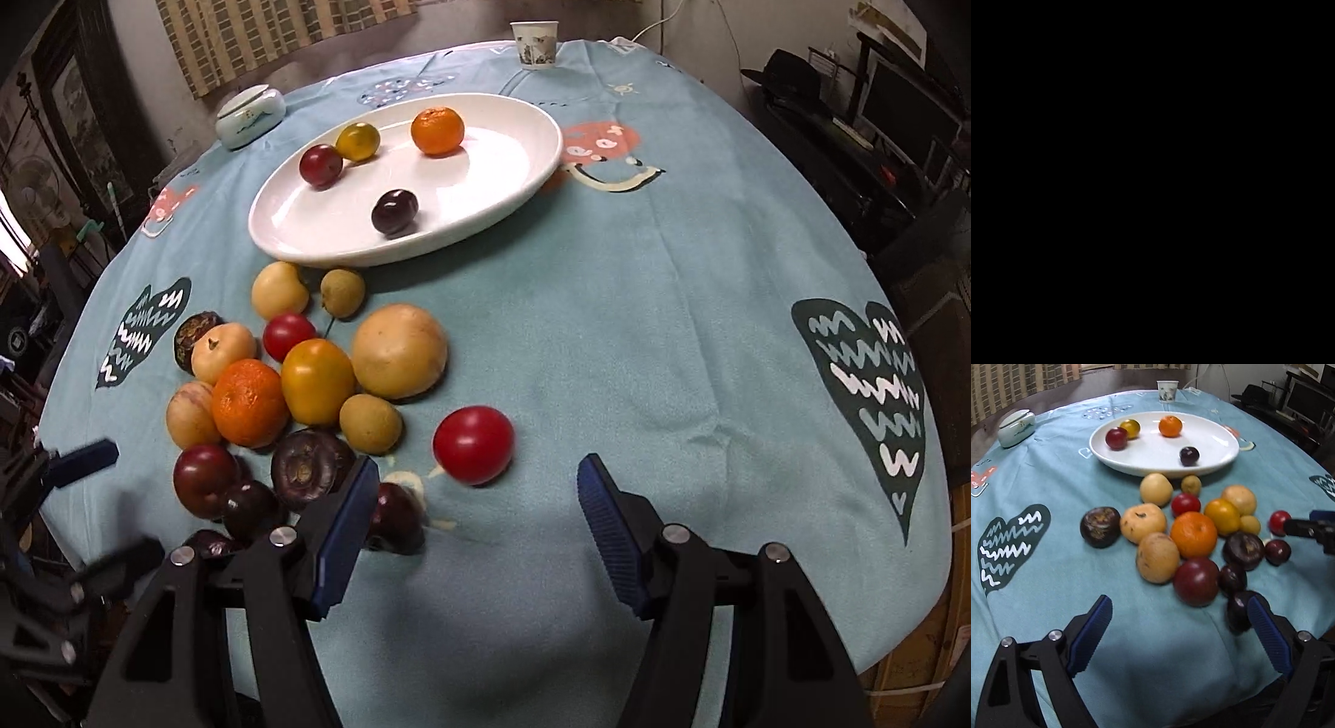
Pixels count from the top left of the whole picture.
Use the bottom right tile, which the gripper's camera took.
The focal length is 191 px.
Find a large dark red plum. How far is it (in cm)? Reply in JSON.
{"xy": [1196, 581], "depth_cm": 14.3}
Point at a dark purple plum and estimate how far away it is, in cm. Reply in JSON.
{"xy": [1189, 456], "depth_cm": 25.7}
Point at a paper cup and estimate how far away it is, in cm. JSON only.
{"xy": [1167, 391], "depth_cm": 47.7}
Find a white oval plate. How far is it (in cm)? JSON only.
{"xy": [1210, 430], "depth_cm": 33.9}
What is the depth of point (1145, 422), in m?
0.35
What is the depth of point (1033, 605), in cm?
13.8
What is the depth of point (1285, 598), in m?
0.16
